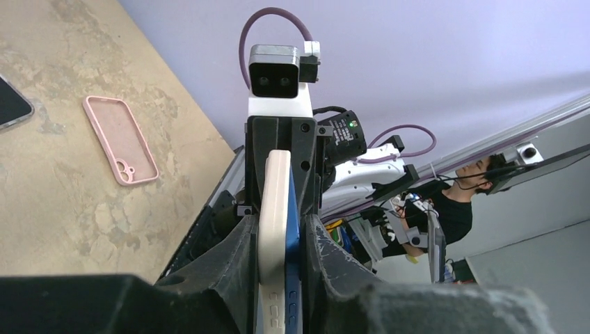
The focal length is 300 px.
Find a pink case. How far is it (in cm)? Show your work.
Position in the image: (115, 126)
Edges: (102, 97), (140, 182)
Apparent size = sqrt((140 - 102)^2 + (182 - 97)^2) = 93 px
Actual size: about 15.5 cm
Distance = focal length * actual size / apparent size = 300 * 15.5 / 93 = 50.0 cm
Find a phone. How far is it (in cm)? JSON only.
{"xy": [17, 109], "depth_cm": 35.8}
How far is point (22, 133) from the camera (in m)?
0.361
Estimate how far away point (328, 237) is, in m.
0.109
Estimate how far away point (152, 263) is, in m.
0.439
